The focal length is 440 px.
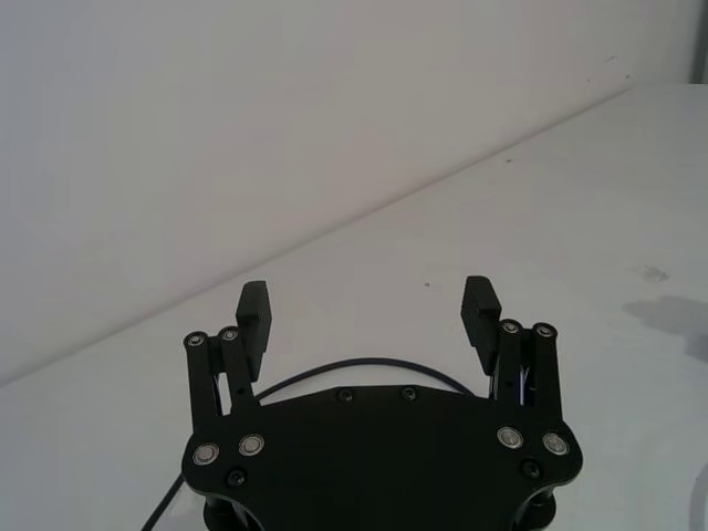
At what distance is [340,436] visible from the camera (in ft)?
0.339

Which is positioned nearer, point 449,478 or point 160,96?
point 449,478

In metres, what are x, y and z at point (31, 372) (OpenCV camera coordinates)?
(-0.344, 0.108, 0.459)

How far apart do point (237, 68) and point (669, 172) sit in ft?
1.567

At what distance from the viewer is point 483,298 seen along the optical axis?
162mm

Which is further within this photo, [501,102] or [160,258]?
[501,102]

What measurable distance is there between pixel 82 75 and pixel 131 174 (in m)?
0.090

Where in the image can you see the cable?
(366, 362)

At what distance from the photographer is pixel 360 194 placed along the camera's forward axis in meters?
0.561

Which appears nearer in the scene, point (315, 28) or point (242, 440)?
point (242, 440)

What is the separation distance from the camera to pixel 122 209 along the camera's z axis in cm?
42.7

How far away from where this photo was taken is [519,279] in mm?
394

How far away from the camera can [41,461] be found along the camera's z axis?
349 millimetres

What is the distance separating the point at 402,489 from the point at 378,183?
50.1 cm

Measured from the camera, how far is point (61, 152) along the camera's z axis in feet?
1.252

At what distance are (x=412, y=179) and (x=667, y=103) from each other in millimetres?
416

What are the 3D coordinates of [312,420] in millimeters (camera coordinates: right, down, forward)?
(-10, 37, 108)

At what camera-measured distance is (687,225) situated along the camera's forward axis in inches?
15.63
